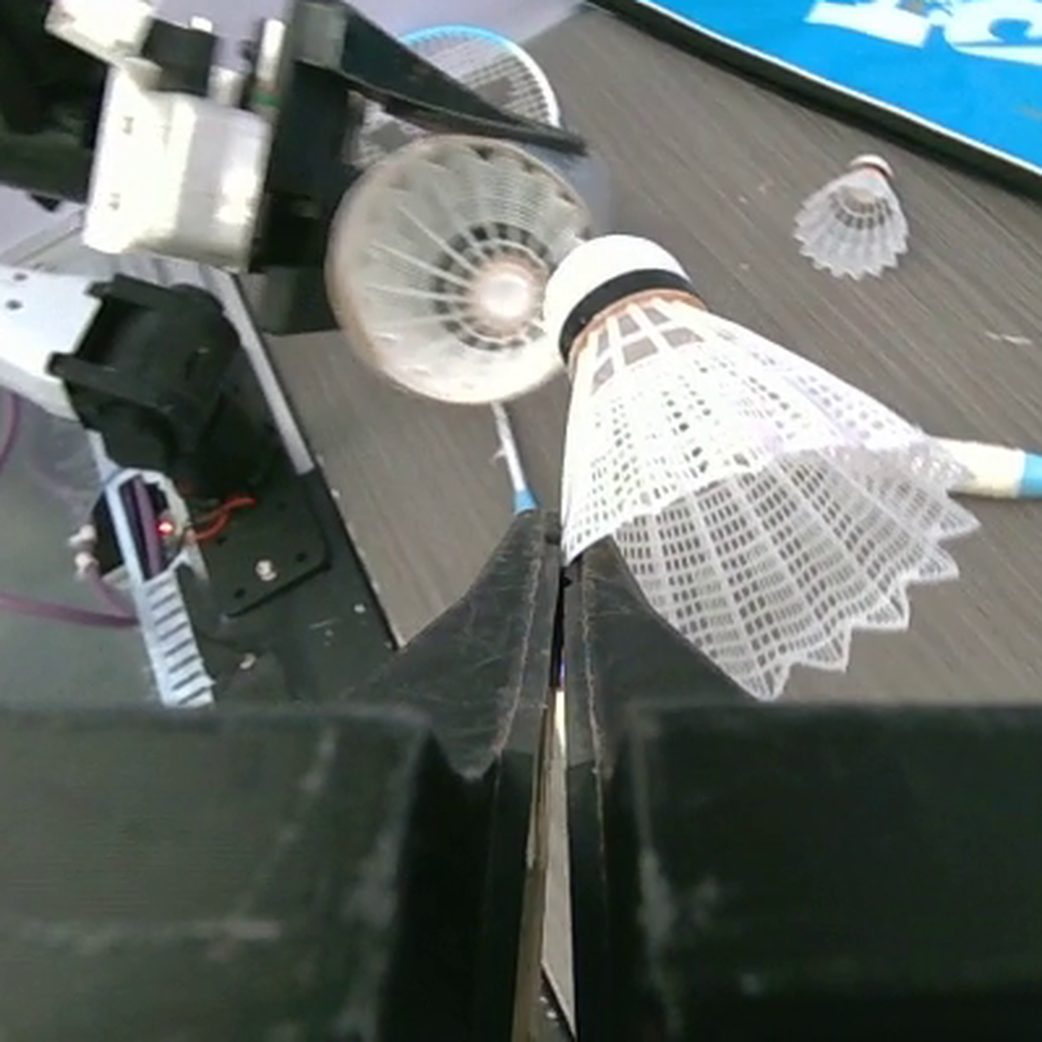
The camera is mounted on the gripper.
Check whether the width of the shuttlecock at 850,225 is under 100mm. Yes or no? yes
